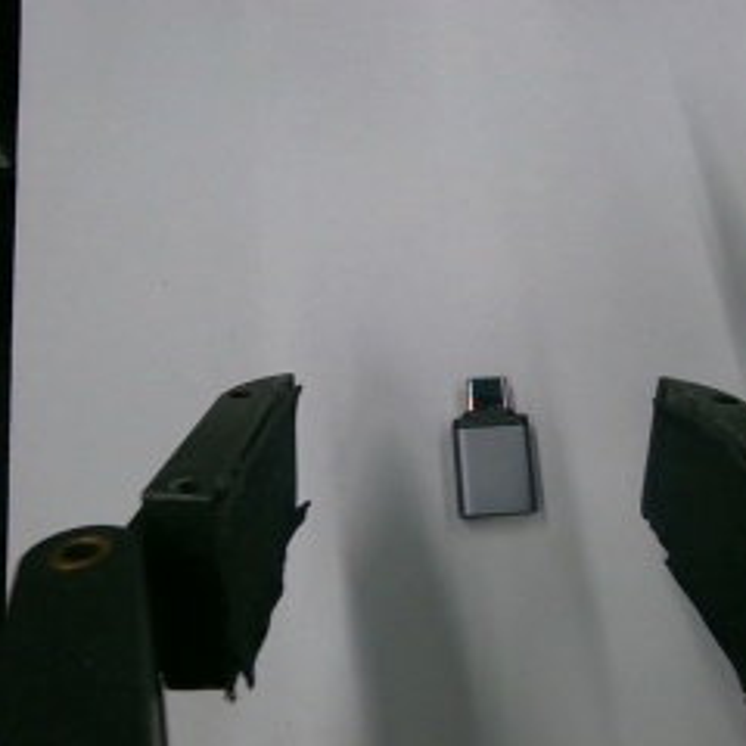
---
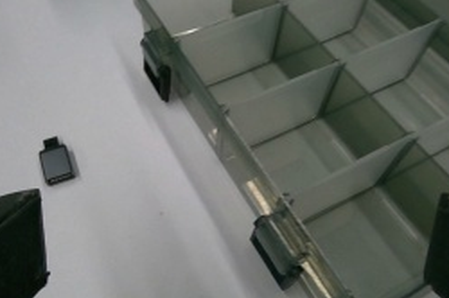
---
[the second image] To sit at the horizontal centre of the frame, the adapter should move right.
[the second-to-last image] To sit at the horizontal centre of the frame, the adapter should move left.
